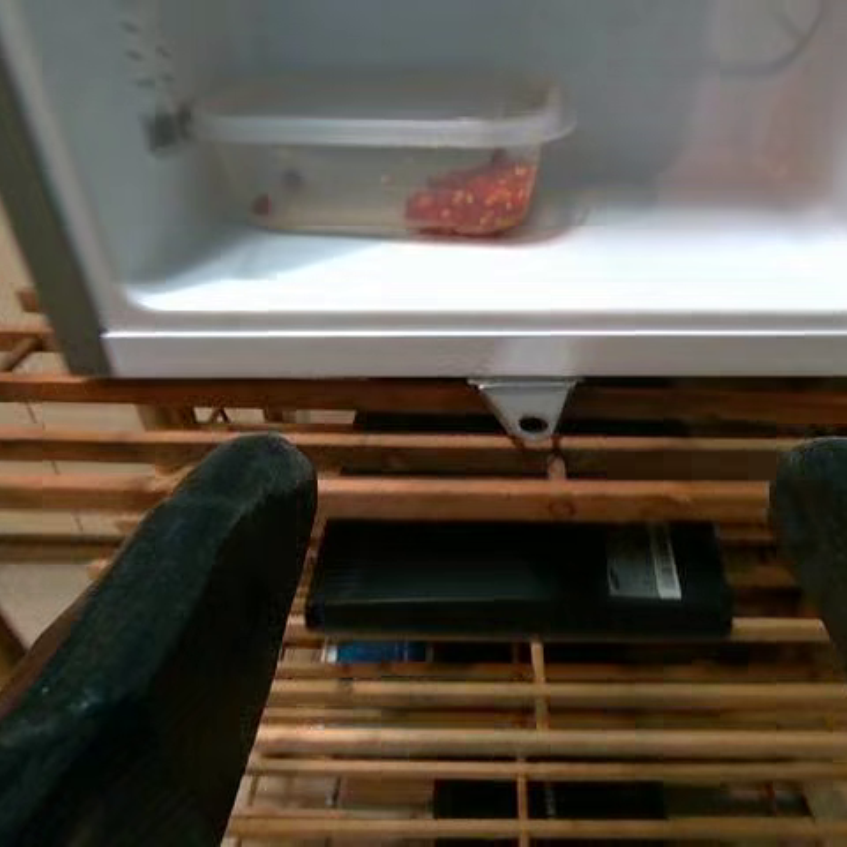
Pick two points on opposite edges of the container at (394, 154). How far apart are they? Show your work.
Physical size ≈ 16.2 cm
Opposite edges: (217, 154), (539, 154)
Size in the image = 539 − 217 = 322 px
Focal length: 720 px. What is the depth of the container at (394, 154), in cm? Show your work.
Distance = focal length × physical size ÷ size in the image = 720 × 16.2 ÷ 322 = 36.2 cm
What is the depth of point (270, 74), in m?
0.429
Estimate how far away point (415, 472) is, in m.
0.306
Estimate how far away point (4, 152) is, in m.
0.271
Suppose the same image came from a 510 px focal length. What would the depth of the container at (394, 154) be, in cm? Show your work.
Distance = focal length × physical size ÷ size in the image = 510 × 16.2 ÷ 322 = 25.7 cm
